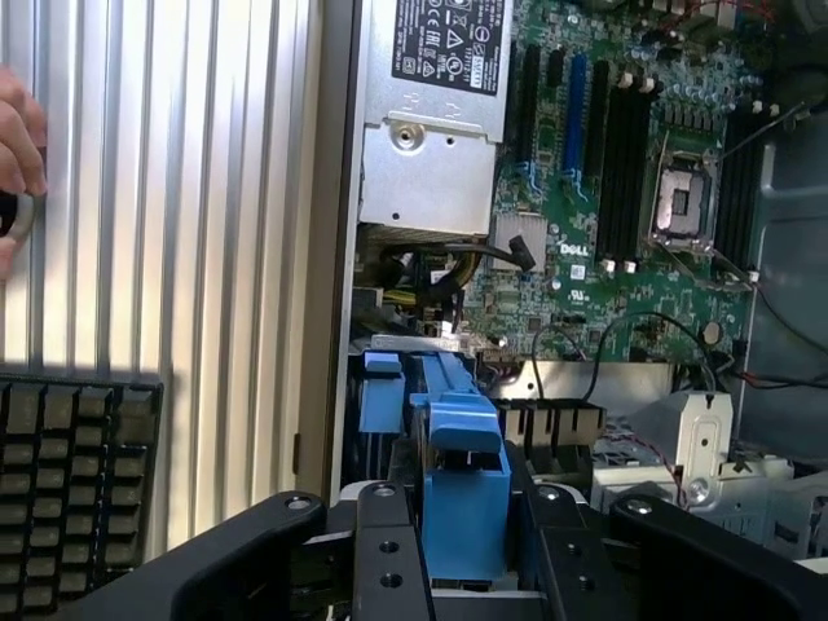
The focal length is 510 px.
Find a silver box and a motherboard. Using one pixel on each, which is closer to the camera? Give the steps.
Silver box: at (432, 135), depth ≈ 23.2 cm
Motherboard: at (628, 207), depth ≈ 43.3 cm
Comparison: 23.2 < 43.3
Closer to the camera: silver box
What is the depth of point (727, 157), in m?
0.457
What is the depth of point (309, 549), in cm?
9.9
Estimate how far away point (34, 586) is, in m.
0.328
